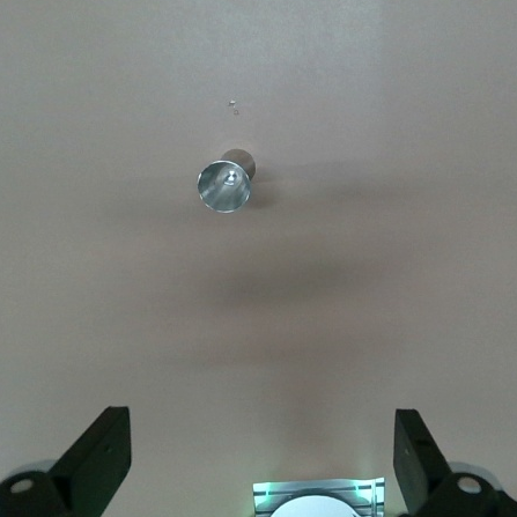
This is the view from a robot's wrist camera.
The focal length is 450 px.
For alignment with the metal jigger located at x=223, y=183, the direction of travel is left.
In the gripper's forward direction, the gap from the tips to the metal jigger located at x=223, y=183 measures 254 mm.
